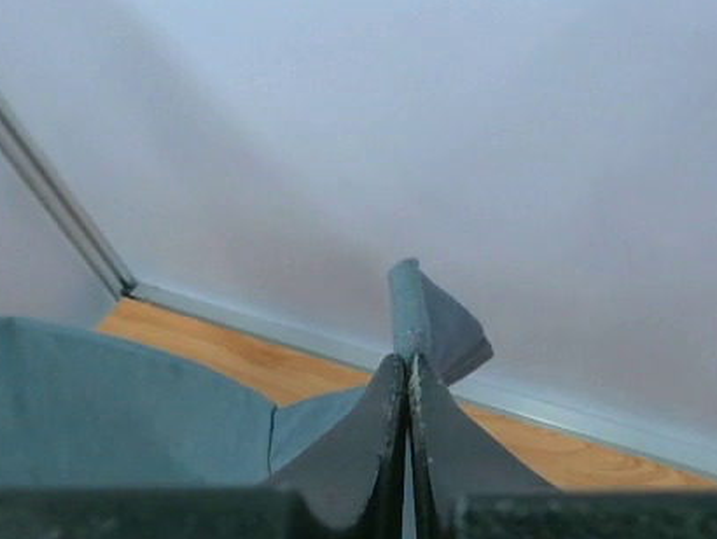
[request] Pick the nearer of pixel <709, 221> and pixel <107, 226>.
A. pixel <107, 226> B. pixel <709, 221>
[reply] B. pixel <709, 221>
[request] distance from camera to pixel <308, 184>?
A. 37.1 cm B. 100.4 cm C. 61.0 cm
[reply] C. 61.0 cm
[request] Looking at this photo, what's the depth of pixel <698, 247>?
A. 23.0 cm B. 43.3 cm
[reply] B. 43.3 cm
